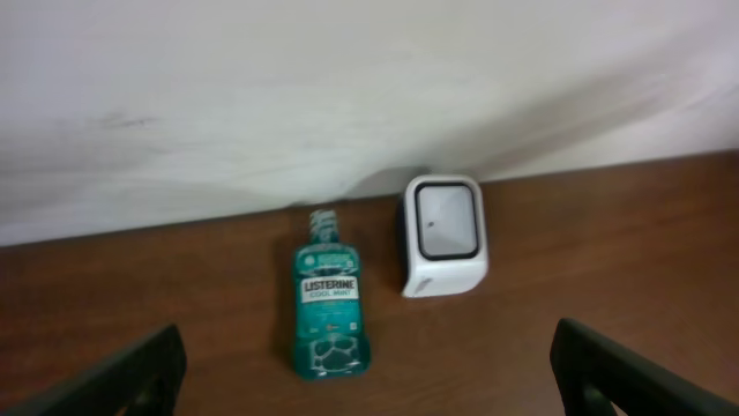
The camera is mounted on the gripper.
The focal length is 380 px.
The TCP must translate sideways to align with the teal bottle, by 42 mm left.
The straight-line distance between the gripper tips and the white scanner is 325 mm.
The teal bottle is at a depth of 379 mm.
